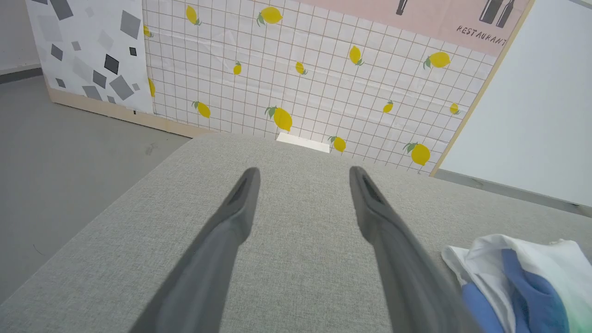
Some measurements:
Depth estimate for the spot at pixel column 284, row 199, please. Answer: About 30.9 cm from the camera.
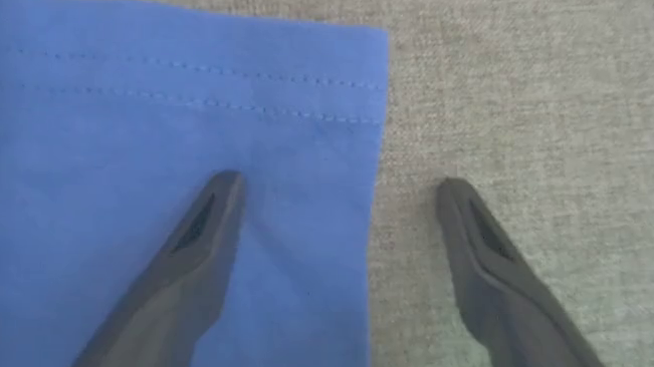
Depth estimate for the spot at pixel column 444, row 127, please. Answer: About 9.6 cm from the camera.
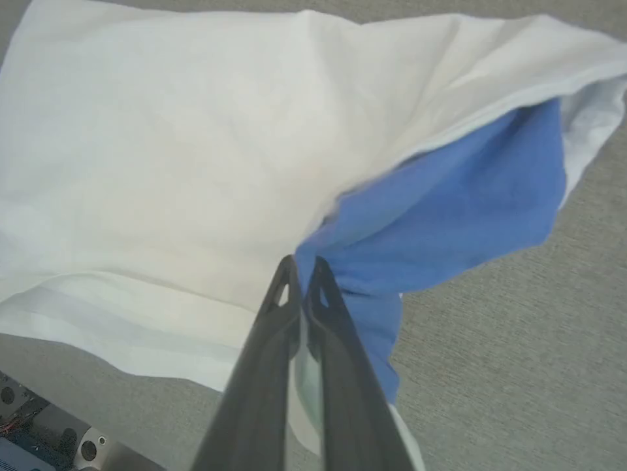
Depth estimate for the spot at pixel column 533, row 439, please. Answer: About 15.8 cm from the camera.
